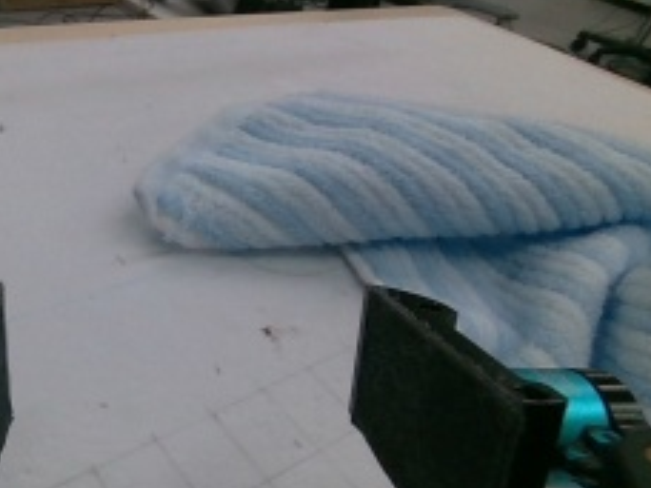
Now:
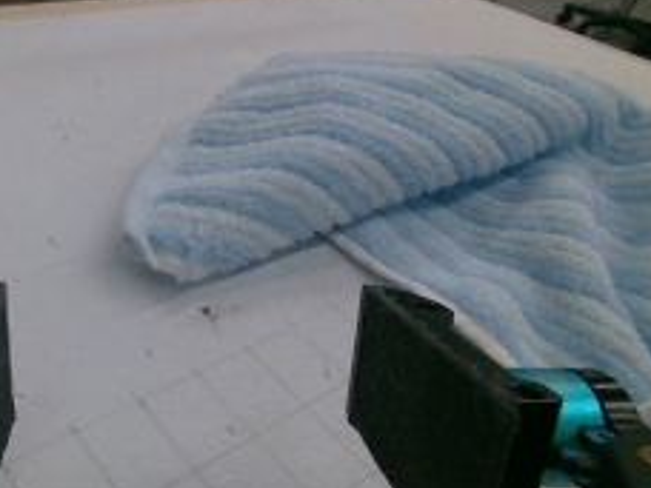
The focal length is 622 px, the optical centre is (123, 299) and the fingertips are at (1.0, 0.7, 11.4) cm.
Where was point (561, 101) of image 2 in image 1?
[587, 142]
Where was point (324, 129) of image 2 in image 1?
[350, 149]
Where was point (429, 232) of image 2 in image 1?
[454, 279]
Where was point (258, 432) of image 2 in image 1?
[320, 447]
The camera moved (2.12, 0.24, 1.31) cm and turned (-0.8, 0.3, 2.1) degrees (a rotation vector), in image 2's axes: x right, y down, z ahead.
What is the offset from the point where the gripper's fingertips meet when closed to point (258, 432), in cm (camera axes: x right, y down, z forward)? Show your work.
Match in image 1: (320, 447)
Lens distortion: small
With the camera's turn undone = (320, 447) rotated by (0.8, -0.3, -2.1) degrees = (321, 430)
Shift in x = 321 - 258 = 63 px
Pixels from centre = 321 - 123 = 198 px
Depth = (focal length * move right - pixels from centre * move ahead) / shift = (622 * 2.12 - 198 * 1.31) / 63 = (1318.64 - 259.38) / 63 = 1059.26 / 63 = 16.8 cm
Right of the camera = (x - centre x) * depth / focal length = (258 - 123) * 16.8 / 622 = 3.6 cm
Down from the camera = (y - centre y) * depth / focal length = (432 - 299) * 16.8 / 622 = 3.6 cm
From the fingertips = (right, down, depth) - fingertips = (3.6, 3.6, 16.8) - (1.0, 0.7, 11.4) = (2.6, 2.9, 5.4) cm
Would the fingertips close on that exact spot? no
